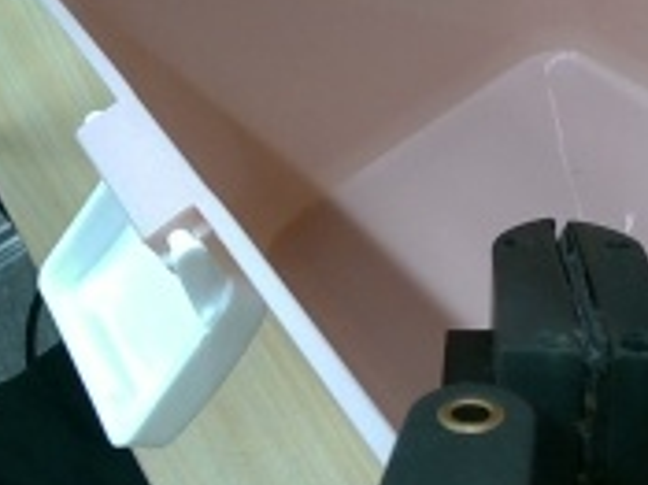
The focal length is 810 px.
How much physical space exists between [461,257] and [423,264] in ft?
0.04

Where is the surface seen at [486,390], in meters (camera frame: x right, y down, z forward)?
(0.015, 0.014, 0.073)

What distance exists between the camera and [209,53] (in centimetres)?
23.9

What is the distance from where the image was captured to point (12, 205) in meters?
0.35

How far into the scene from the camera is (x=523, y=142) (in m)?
0.28

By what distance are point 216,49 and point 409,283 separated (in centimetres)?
9.0

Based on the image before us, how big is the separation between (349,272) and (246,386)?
48mm

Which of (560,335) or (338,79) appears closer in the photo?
(560,335)

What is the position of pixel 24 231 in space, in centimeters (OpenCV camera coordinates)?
(-11.2, -0.4, 34.0)

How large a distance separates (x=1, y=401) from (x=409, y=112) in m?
0.21

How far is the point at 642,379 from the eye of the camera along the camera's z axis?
73 mm

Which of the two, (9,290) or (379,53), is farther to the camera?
(9,290)

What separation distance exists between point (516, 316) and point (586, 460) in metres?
0.02

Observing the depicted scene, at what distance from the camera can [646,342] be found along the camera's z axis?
75mm

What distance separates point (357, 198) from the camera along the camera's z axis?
0.29 m

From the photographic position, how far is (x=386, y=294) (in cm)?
25.6

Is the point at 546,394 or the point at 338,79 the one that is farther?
the point at 338,79

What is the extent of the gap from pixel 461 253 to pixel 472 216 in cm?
1.5

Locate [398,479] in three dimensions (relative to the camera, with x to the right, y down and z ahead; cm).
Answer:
(0.6, 1.8, 6.3)

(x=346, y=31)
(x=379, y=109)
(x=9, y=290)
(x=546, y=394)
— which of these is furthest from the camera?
(x=9, y=290)

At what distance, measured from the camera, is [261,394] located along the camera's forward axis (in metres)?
0.25

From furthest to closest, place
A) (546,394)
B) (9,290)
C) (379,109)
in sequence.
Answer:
(9,290) > (379,109) > (546,394)

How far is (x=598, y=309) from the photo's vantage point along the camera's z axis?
0.08 m
